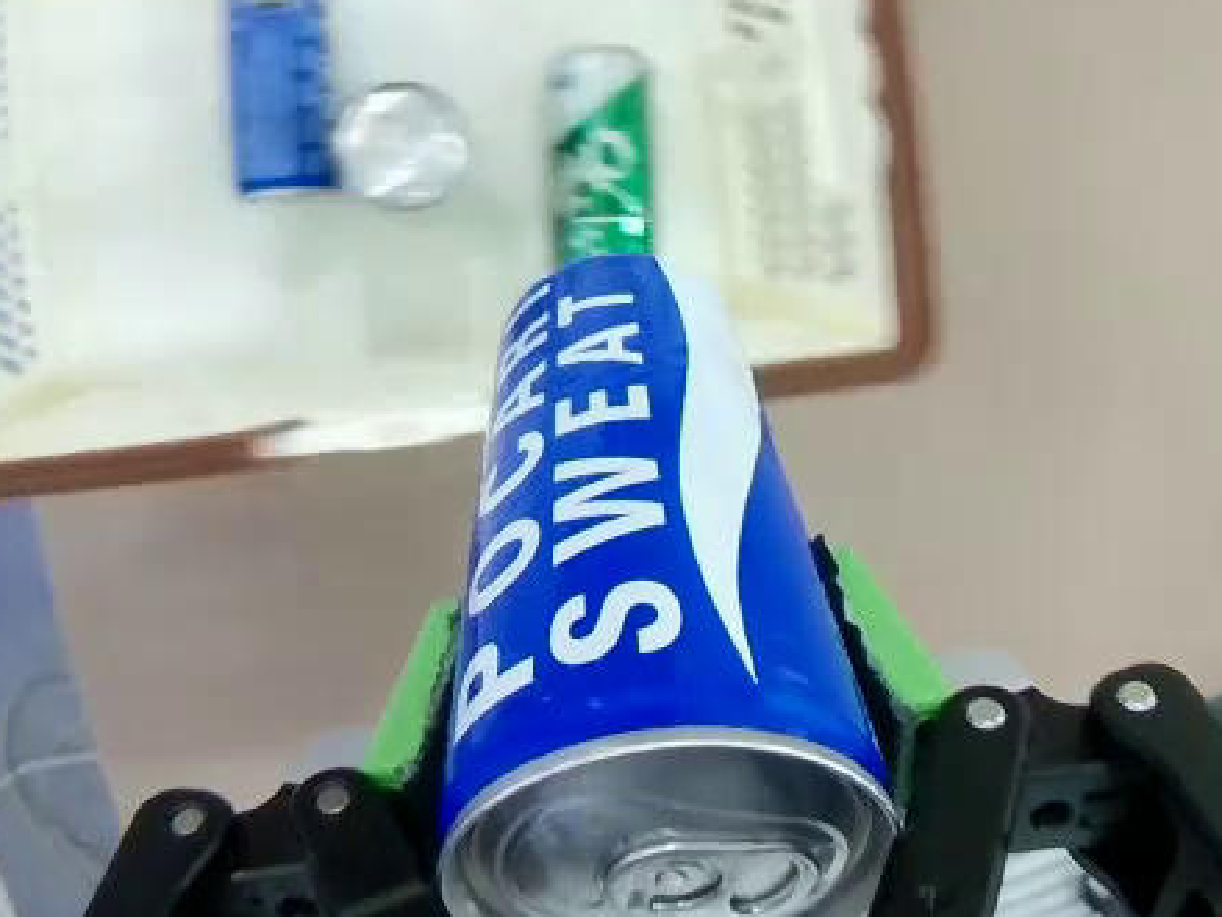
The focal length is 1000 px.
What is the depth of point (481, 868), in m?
0.097
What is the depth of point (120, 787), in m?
0.506
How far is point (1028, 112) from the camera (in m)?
0.567
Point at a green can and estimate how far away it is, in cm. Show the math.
Location: (601, 154)
Endpoints: (552, 155), (652, 154)
Size in pixels = √((652 − 552)² + (155 − 154)²) = 100 px
Physical size ≈ 4.9 cm
Depth = focal length × physical size / size in pixels = 1000 × 4.9 / 100 = 49.0 cm
